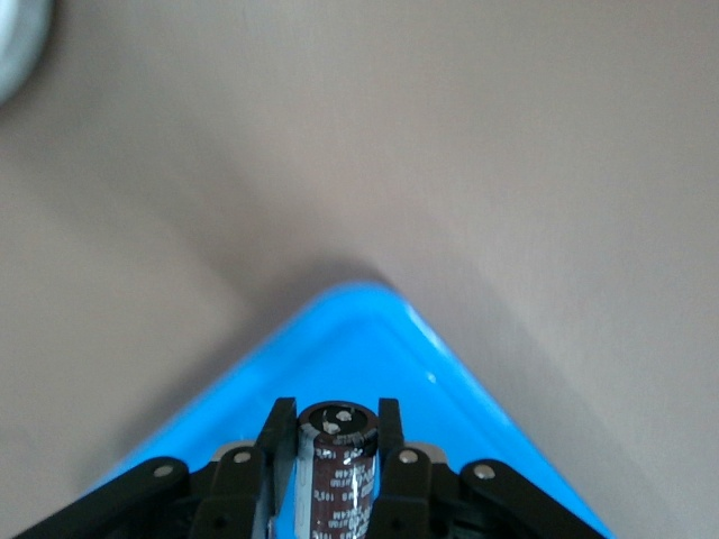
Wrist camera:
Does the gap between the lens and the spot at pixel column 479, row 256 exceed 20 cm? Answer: Yes
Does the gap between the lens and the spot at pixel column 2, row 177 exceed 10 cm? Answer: Yes
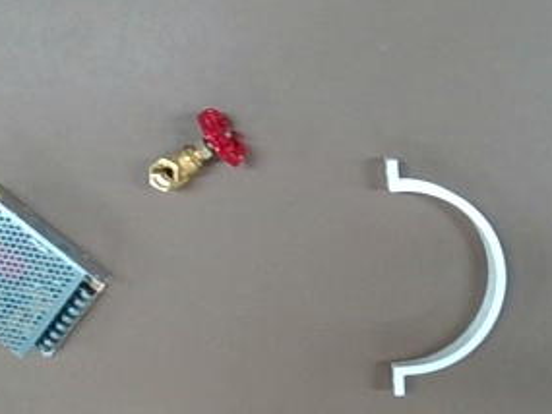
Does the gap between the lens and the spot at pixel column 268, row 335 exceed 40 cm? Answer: Yes
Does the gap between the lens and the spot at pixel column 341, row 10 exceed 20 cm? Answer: Yes
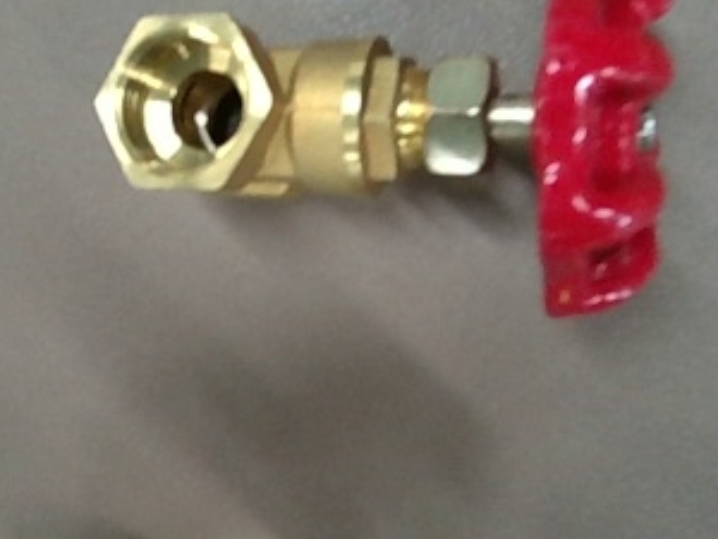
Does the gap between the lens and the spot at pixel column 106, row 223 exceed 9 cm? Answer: Yes
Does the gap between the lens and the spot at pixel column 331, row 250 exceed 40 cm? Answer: No
